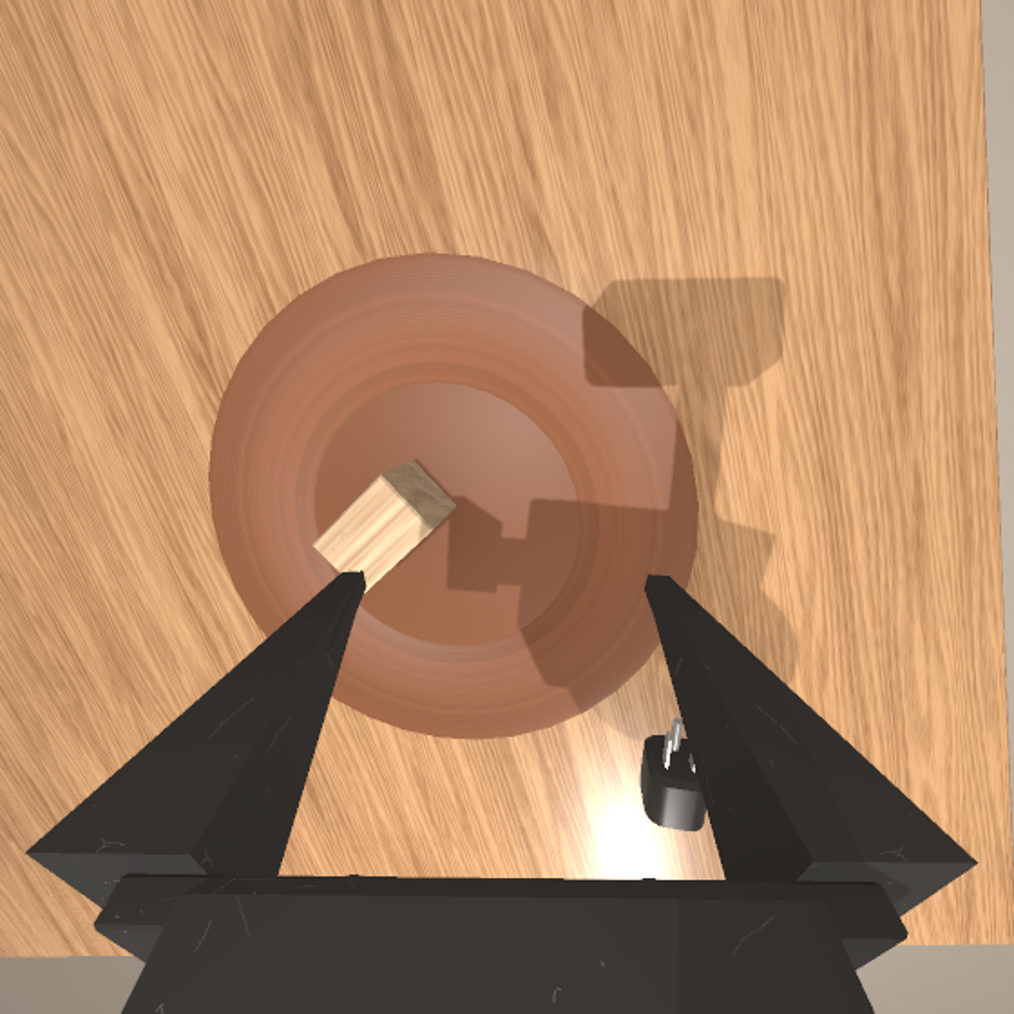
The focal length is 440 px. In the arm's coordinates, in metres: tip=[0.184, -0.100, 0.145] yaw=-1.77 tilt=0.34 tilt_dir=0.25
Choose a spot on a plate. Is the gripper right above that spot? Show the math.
Plate: at (515, 468)
Spot straight below the gripper: (534, 503)
Offset right in the picture ≈ -0.009 m
Offset up in the picture ≈ 0.016 m
Picture right, in the arm's axes = (cos(yaw), sin(yaw)) = (cos(-1.77), sin(-1.77)) = (-0.198, -0.980)
Picture up, in the arm's axes = (-sin(yaw), cos(yaw)) = (0.980, -0.198)
Move = offset right × picture right + offset up × picture up = -0.009 × (-0.198, -0.980) + 0.016 × (0.980, -0.198) = (0.017, 0.006) m
Goal = tip + move = (0.184, -0.100) + (0.017, 0.006) = (0.201, -0.094) m
Distance to move = √(0.017² + 0.006²) = 0.018 m
Lined up (within 0.02 m)? 0.018 < 0.02, so yes
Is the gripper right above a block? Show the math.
Block: at (384, 522)
Spot straight below the gripper: (534, 503)
Offset right in the picture ≈ -0.059 m
Offset up in the picture ≈ -0.002 m
Picture right, in the arm's axes = (cos(yaw), sin(yaw)) = (cos(-1.77), sin(-1.77)) = (-0.198, -0.980)
Picture up, in the arm's axes = (-sin(yaw), cos(yaw)) = (0.980, -0.198)
Move = offset right × picture right + offset up × picture up = -0.059 × (-0.198, -0.980) + (-0.002) × (0.980, -0.198) = (0.010, 0.058) m
Goal = tip + move = (0.184, -0.100) + (0.010, 0.058) = (0.194, -0.042) m
Distance to move = √(0.010² + 0.058²) = 0.059 m
Lined up (within 0.02 m)? 0.059 ≥ 0.02, so no
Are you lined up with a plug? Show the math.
Plug: at (670, 783)
Spot straight below the gripper: (534, 503)
Offset right in the picture ≈ 0.071 m
Offset up in the picture ≈ -0.126 m
Picture right, in the arm's axes = (cos(yaw), sin(yaw)) = (cos(-1.77), sin(-1.77)) = (-0.198, -0.980)
Picture up, in the arm's axes = (-sin(yaw), cos(yaw)) = (0.980, -0.198)
Move = offset right × picture right + offset up × picture up = 0.071 × (-0.198, -0.980) + (-0.126) × (0.980, -0.198) = (-0.138, -0.045) m
Goal = tip + move = (0.184, -0.100) + (-0.138, -0.045) = (0.046, -0.145) m
Distance to move = √((-0.138)² + (-0.045)²) = 0.145 m
Lined up (within 0.02 m)? 0.145 ≥ 0.02, so no
